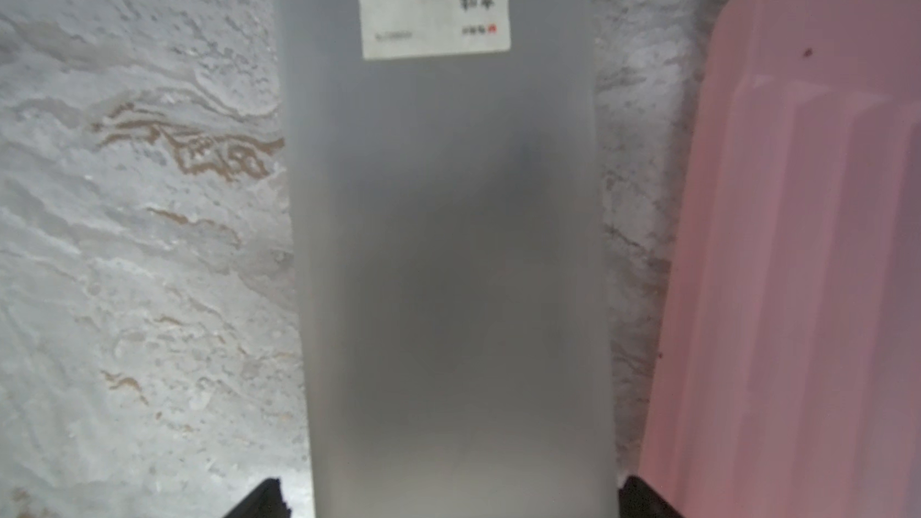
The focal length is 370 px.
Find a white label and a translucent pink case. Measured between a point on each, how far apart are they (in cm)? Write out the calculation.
White label: at (437, 11), depth ≈ 8.7 cm
Translucent pink case: at (828, 312), depth ≈ 9.5 cm
Offset in the image plane ≈ 12.1 cm
Depth offset = 9.5 - 8.7 = 0.8 cm
Straight-line distance = √(offset in the image plane² + depth offset²) = √(12.1² + 0.8²) = 12.1 cm
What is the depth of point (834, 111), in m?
0.09
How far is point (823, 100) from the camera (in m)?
0.09
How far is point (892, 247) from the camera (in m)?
0.09
